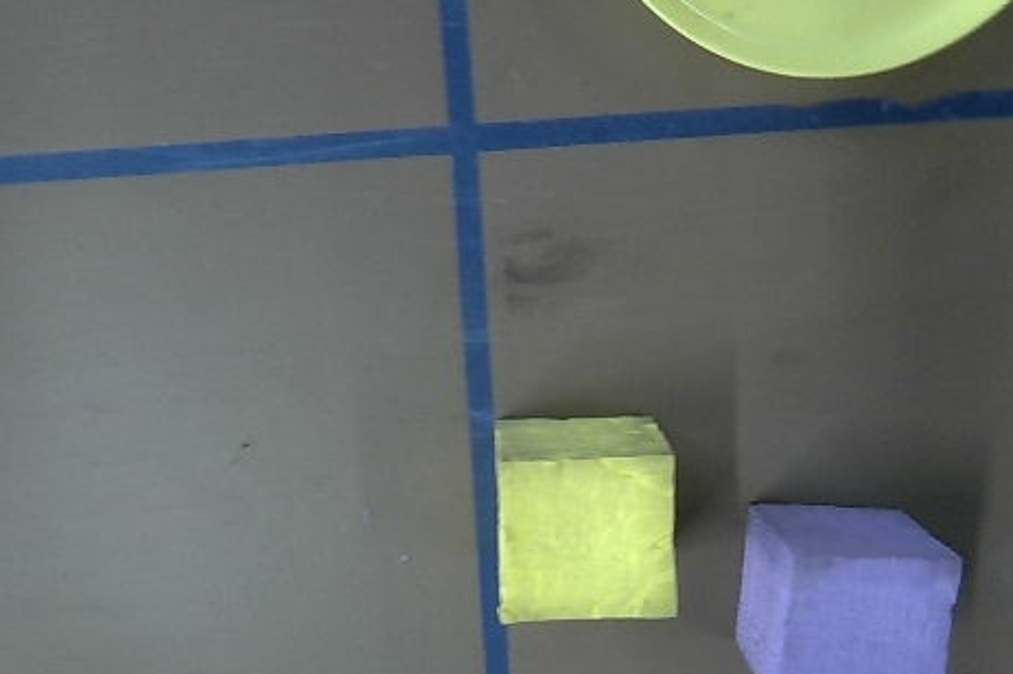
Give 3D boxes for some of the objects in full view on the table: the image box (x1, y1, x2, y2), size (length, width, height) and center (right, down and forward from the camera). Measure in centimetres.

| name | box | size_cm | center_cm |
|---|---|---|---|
| yellow cube | [497, 416, 676, 624] | [6.0, 5.9, 6.2] | [2.7, 6.2, 36.4] |

